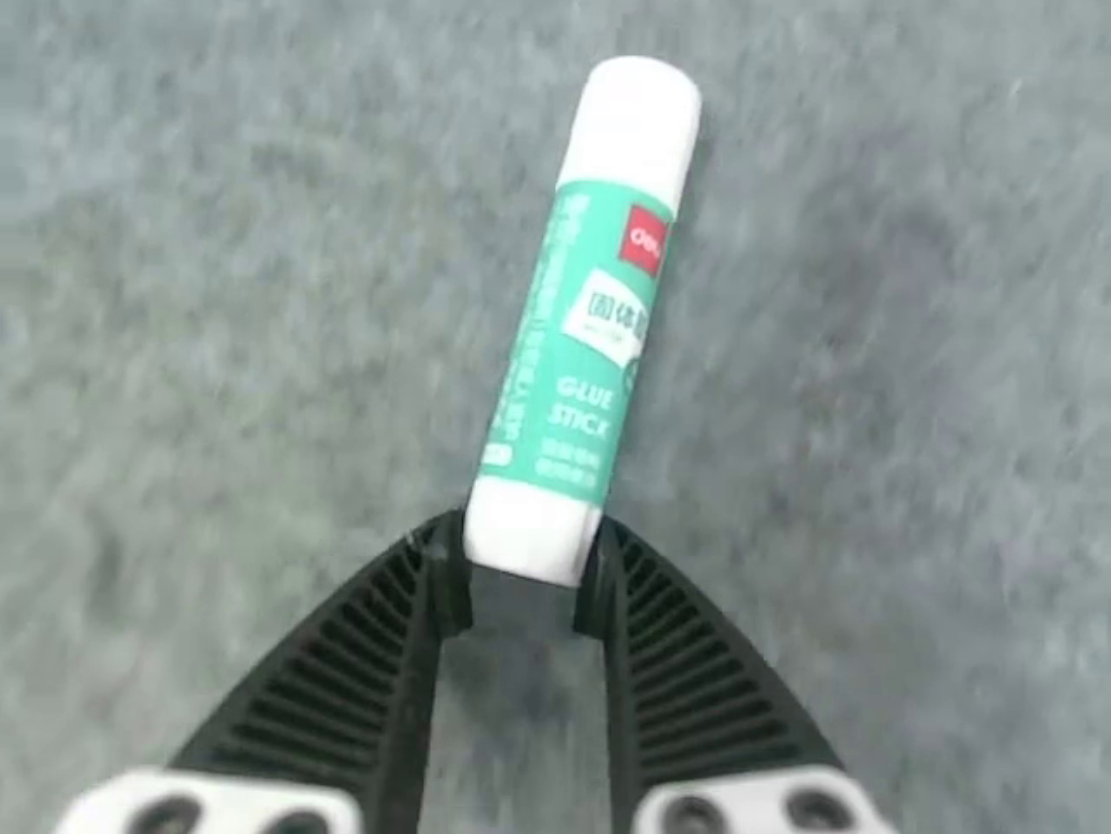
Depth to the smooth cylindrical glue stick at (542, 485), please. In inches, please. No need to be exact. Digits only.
5
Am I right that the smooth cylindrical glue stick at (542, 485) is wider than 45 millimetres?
No.
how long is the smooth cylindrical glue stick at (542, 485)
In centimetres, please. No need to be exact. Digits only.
9
